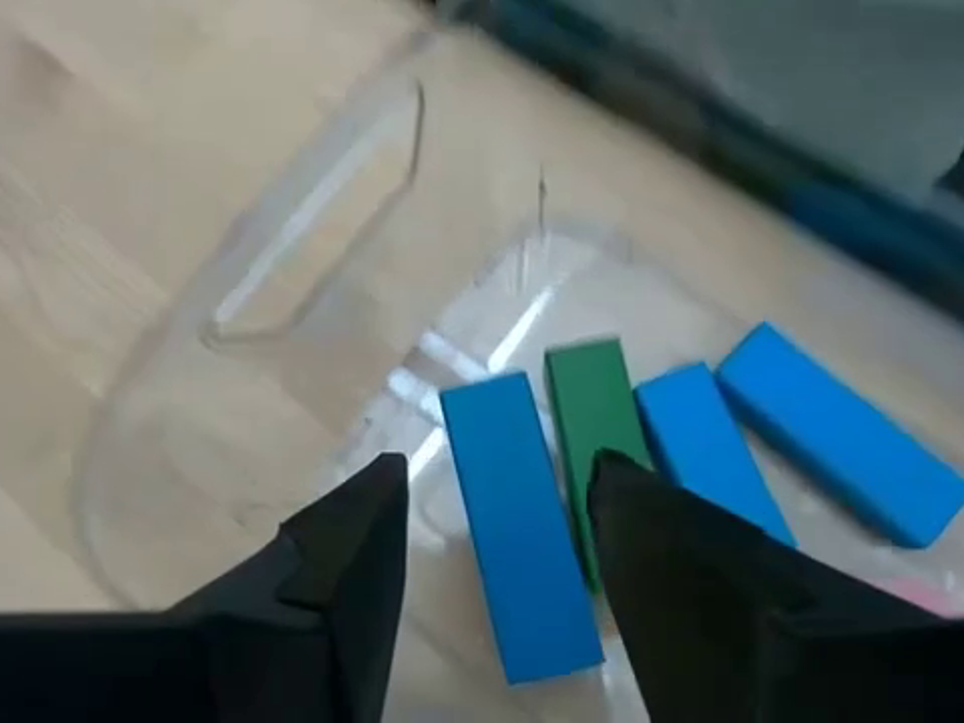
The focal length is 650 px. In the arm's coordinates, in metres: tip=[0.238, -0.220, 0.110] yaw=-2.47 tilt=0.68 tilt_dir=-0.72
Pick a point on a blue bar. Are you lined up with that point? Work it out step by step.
Blue bar: at (533, 581)
Spot straight below the gripper: (526, 517)
Gap right in the picture ~ 0.001 m
Gap up in the picture ~ -0.018 m
Picture right, in the arm's axes = (cos(yaw), sin(yaw)) = (cos(-2.47), sin(-2.47)) = (-0.783, -0.622)
Picture up, in the arm's axes = (-sin(yaw), cos(yaw)) = (0.622, -0.783)
Move = gap right * picture right + gap up * picture up = 0.001 * (-0.783, -0.622) + (-0.018) * (0.622, -0.783) = (-0.012, 0.013) m
Target = tip + move = (0.238, -0.220) + (-0.012, 0.013) = (0.226, -0.207) m
Distance to move = sqrt((-0.012)**2 + 0.013**2) = 0.018 m
Lined up (within 0.02 m)? 0.018 < 0.02, so yes
